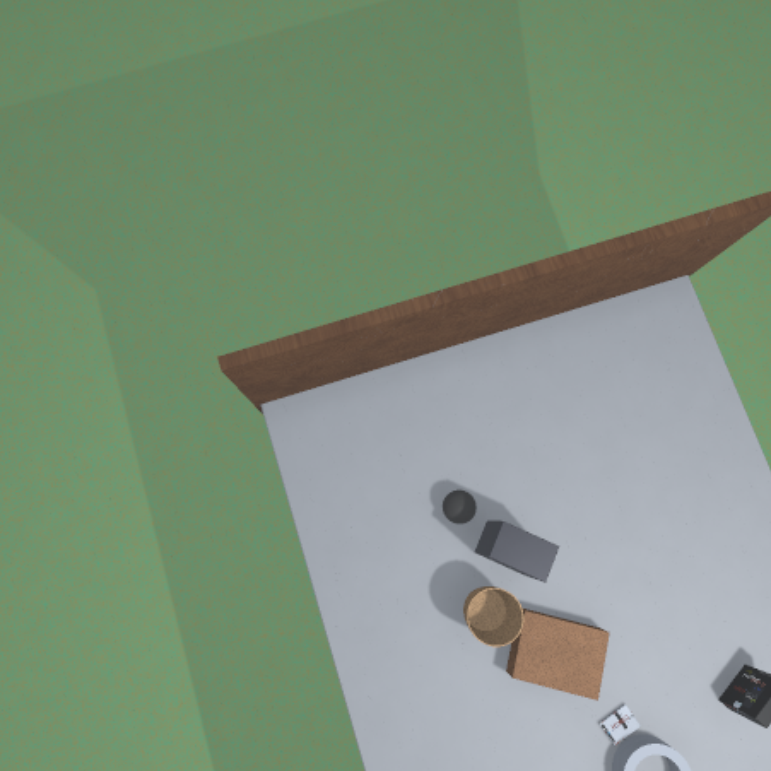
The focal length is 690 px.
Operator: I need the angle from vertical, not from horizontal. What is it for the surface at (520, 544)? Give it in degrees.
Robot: 90°
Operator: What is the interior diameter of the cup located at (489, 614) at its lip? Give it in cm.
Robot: 8 centimeters
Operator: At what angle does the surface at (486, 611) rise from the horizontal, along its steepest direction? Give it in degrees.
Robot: 0°
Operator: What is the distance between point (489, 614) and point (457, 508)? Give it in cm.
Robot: 19 centimeters
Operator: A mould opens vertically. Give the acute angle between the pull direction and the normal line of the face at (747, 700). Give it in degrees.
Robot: 90°
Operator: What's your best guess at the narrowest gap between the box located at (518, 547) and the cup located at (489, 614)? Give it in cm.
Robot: 3 centimeters
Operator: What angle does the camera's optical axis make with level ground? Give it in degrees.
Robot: 79°
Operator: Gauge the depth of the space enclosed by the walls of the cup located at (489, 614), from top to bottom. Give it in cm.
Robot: 9 centimeters
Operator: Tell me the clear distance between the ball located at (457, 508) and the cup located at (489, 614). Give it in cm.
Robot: 10 centimeters
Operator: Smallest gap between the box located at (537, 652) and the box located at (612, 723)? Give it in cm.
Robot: 4 centimeters
